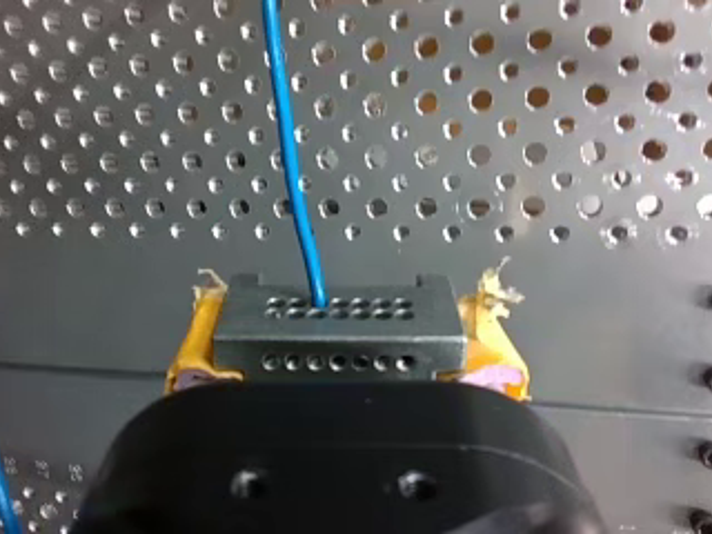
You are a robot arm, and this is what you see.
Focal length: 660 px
* **direct distance the perforated metal tabletop at x=588, y=167–the connector at x=334, y=319:** 16.4 cm.
* **pixel x=3, y=434 z-depth:** 34.1 cm.
* **distance camera to the connector at x=334, y=319:** 11.6 cm.
* **farther one between the perforated metal tabletop at x=588, y=167 and pixel x=167, y=210:** Pixel x=167, y=210.
